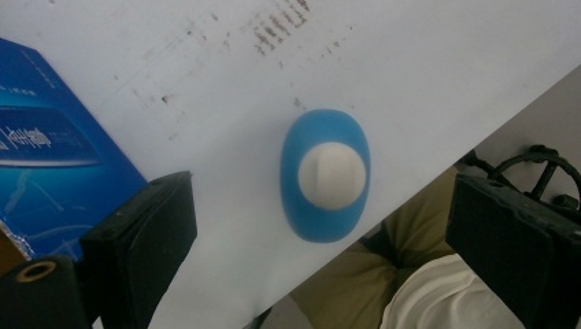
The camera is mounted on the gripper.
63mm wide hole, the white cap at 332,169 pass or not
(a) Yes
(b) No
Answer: (a) Yes
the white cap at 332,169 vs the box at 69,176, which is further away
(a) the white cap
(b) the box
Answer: (b) the box
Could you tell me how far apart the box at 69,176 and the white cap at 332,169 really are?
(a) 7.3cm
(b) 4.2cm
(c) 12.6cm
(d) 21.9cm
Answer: (d) 21.9cm
